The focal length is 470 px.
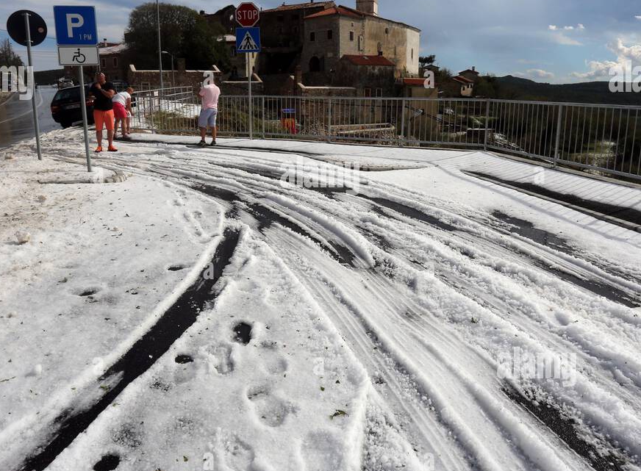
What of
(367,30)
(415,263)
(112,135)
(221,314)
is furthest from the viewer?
(367,30)

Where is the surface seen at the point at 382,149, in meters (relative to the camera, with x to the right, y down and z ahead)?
(1.64, -2.29, 12.29)

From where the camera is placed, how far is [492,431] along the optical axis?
2612 mm

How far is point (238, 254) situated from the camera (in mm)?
5052

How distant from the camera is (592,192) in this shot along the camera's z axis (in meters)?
7.65

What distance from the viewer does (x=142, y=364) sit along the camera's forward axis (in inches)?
125

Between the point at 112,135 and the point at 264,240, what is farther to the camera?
the point at 112,135

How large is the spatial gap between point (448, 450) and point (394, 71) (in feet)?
244

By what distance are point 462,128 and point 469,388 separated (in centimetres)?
1065

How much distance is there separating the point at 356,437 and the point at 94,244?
405cm

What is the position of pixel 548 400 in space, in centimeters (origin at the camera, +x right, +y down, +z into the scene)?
(135, 98, 285)

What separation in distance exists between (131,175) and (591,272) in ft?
25.8

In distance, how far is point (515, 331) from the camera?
11.7ft

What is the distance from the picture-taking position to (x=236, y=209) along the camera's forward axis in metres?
6.84

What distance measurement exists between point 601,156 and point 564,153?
0.92m

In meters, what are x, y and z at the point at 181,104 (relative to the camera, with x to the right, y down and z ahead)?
(-6.23, -5.90, 20.76)

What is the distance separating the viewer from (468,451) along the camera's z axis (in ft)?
8.08

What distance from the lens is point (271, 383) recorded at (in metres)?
2.95

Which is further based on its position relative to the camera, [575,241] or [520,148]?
[520,148]

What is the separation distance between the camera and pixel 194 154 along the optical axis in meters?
11.5

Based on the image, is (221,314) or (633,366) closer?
(633,366)

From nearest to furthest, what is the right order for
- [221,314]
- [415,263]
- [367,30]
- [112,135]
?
1. [221,314]
2. [415,263]
3. [112,135]
4. [367,30]

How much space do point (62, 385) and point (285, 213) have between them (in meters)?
3.99
